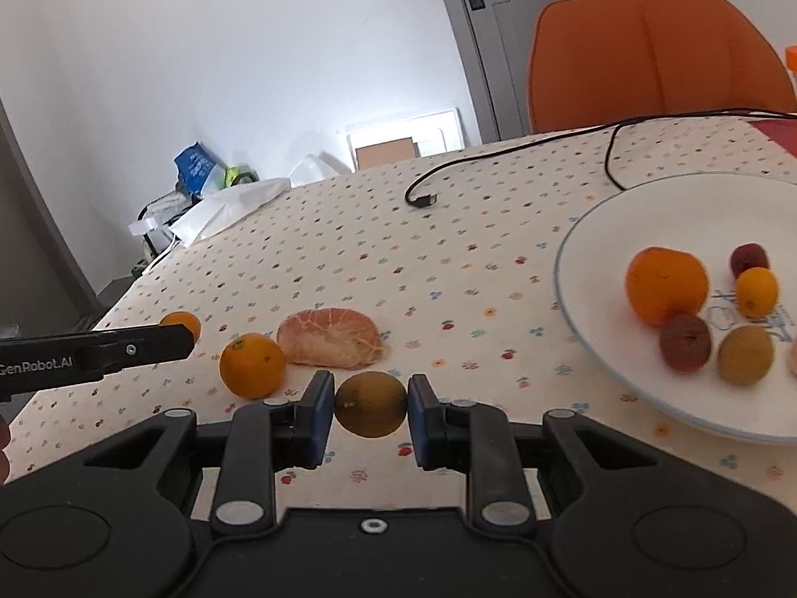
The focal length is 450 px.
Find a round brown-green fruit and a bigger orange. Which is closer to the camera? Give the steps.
Round brown-green fruit: at (371, 403), depth ≈ 12.6 cm
Bigger orange: at (253, 364), depth ≈ 24.3 cm
Depths: 12.6 < 24.3
Closer: round brown-green fruit
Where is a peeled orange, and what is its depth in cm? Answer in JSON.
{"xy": [331, 336], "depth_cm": 26.2}
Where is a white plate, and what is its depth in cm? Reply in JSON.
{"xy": [593, 232], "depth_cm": 23.1}
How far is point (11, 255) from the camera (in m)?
2.022
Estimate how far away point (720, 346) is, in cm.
15.1
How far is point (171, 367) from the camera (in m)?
0.313
